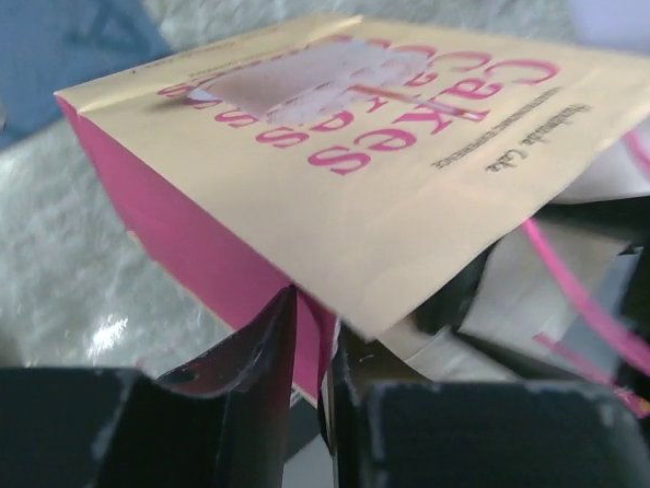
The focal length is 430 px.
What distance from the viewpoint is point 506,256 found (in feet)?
0.818

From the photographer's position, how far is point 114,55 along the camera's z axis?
32.3 cm

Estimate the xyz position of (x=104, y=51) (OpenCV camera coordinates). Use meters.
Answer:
(-0.165, -0.144, 0.319)

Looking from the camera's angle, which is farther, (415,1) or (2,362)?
(415,1)

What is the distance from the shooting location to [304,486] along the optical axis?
0.421 meters

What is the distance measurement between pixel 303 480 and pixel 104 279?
10.66 inches

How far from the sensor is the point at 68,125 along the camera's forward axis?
1.026ft

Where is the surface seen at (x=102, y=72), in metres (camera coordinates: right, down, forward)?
(-0.167, -0.128, 0.320)

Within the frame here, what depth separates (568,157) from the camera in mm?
156

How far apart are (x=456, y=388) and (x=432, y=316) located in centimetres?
20.5

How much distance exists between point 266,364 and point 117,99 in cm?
21.2

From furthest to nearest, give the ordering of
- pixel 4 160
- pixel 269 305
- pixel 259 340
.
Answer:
pixel 4 160 > pixel 269 305 > pixel 259 340

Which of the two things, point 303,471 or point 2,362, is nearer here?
point 2,362

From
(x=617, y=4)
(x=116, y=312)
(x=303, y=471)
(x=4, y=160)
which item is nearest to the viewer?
(x=4, y=160)

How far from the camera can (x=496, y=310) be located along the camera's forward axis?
0.243 meters

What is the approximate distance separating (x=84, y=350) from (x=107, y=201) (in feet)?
0.379

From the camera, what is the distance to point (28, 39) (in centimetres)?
29.7

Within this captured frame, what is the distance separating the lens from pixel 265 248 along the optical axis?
135 millimetres

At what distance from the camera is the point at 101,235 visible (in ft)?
1.075

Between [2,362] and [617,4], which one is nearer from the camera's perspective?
[2,362]

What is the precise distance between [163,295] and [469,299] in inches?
9.54

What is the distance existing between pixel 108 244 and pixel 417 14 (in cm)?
39.1

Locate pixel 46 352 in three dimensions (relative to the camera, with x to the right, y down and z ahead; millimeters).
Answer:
(-206, 80, 314)
